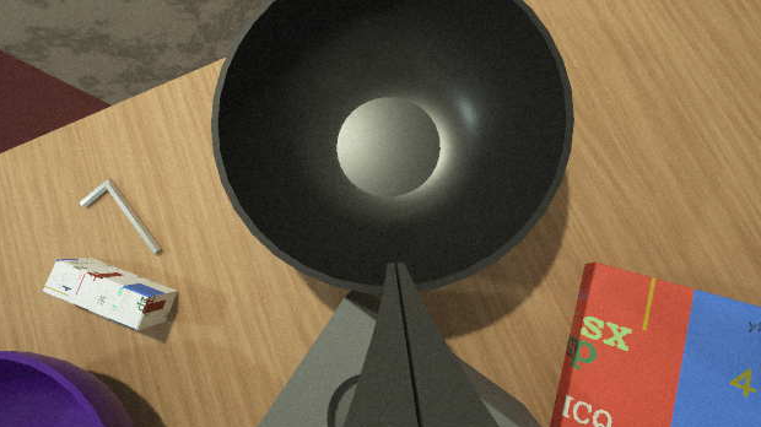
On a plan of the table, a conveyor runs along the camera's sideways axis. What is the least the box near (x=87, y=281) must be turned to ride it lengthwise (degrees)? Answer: ~18°.
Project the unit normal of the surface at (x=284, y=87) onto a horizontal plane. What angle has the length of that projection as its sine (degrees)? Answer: ~59°.
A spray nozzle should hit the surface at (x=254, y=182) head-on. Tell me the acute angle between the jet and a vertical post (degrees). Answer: ~71°.
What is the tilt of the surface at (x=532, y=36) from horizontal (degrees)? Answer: ~81°.
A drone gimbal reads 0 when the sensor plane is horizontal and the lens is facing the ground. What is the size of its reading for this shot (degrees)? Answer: ~6°.
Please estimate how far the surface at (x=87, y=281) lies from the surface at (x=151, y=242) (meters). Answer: ~0.03 m.
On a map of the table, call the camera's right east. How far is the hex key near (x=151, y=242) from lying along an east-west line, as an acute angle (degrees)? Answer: ~48°.
